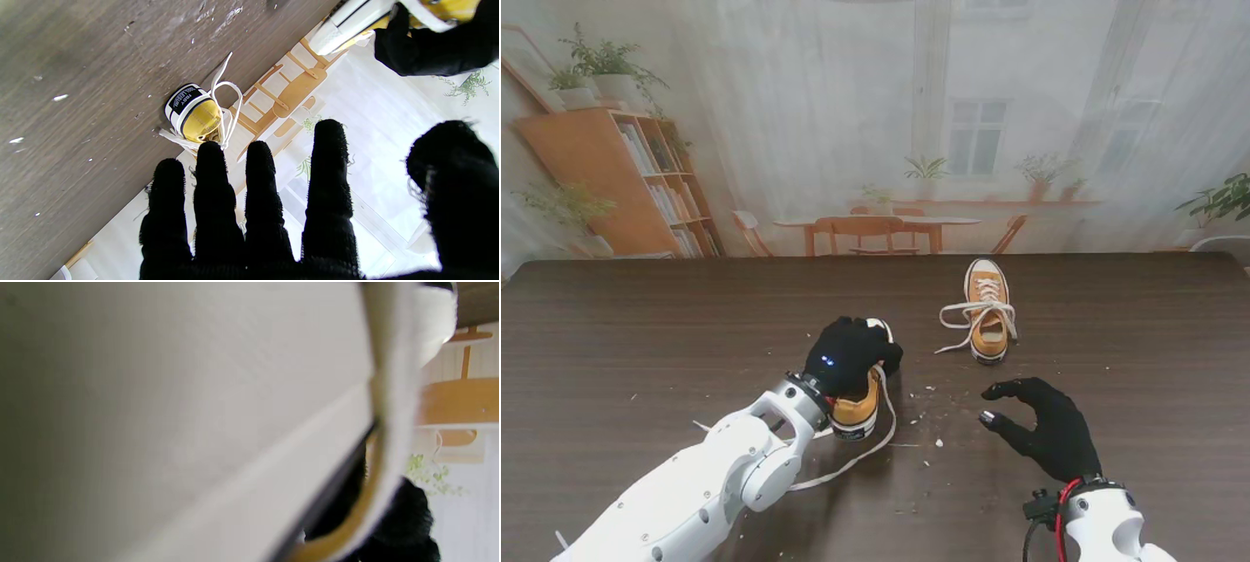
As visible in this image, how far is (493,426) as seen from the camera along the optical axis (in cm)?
27.7

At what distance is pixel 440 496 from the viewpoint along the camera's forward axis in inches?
12.17

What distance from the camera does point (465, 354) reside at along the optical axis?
0.301 meters

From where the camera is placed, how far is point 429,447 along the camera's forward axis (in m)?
0.323

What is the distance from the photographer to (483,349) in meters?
0.289

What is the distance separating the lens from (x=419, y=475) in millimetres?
327
